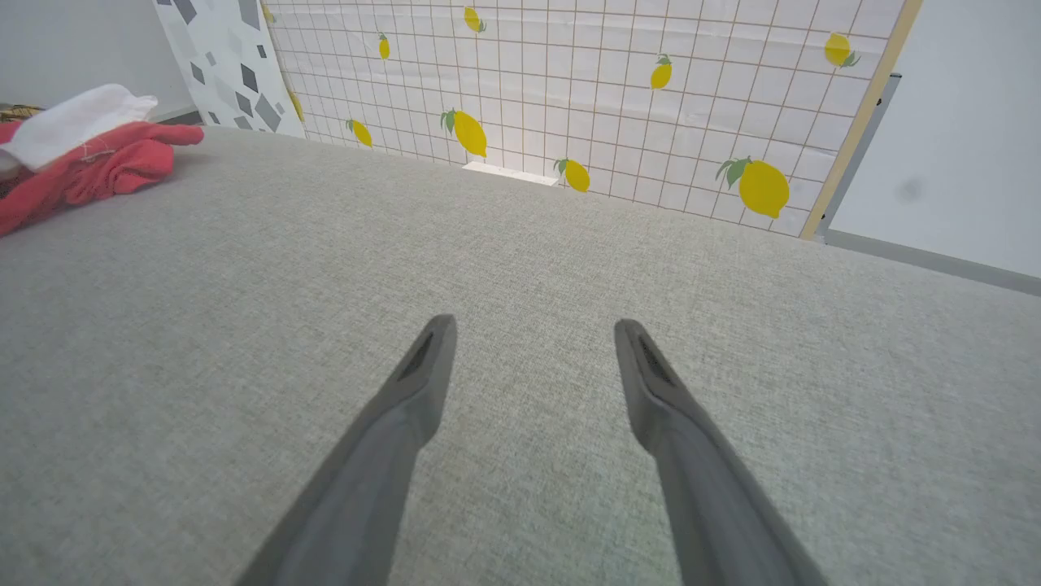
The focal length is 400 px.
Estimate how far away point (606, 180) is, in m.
0.791
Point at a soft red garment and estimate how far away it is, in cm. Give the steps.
Pixel: (120, 161)
Endpoints: (85, 143), (107, 198)
Apparent span = √((107 − 85)² + (198 − 143)²) = 59 px
True span ≈ 3.8 cm
Distance = focal length × true span ÷ apparent span = 400 × 3.8 ÷ 59 = 25.8 cm
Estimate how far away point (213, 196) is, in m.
0.270
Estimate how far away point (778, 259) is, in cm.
22.0
